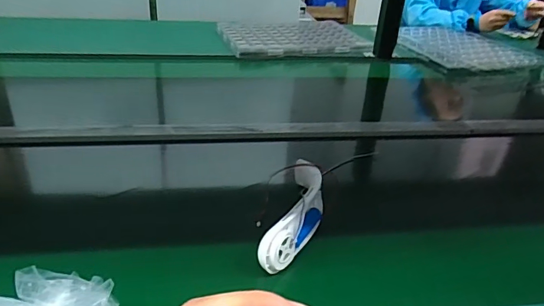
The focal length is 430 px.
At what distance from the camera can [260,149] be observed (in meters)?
1.88

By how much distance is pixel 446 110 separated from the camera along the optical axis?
1832mm

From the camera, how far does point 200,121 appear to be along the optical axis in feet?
5.77

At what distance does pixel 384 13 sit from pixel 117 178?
1.29 metres

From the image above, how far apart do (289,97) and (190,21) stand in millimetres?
547

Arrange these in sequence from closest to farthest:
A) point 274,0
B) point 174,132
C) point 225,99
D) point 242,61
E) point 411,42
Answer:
point 174,132
point 242,61
point 411,42
point 274,0
point 225,99

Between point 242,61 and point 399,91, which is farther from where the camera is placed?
point 399,91

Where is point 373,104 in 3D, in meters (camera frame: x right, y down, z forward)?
(0.309, -0.147, 1.308)

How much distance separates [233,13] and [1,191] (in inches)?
47.30

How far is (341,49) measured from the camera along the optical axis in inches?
49.24

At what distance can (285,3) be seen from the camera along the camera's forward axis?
155.3 cm

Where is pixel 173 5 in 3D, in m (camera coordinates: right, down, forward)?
(-0.337, -0.506, 1.469)

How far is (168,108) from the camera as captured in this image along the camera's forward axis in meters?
1.70

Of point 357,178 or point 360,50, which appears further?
point 357,178

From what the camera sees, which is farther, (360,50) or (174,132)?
(360,50)

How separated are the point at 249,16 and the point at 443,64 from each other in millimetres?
677

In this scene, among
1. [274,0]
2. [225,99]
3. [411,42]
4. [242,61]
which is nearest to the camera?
[242,61]

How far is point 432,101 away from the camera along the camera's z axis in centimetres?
184.5

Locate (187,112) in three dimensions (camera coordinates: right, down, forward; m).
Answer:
(-0.338, -0.163, 1.724)

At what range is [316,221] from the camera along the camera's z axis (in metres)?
0.55

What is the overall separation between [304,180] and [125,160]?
4.669ft

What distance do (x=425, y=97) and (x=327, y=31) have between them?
71.0 cm

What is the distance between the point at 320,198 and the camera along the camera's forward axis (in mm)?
586
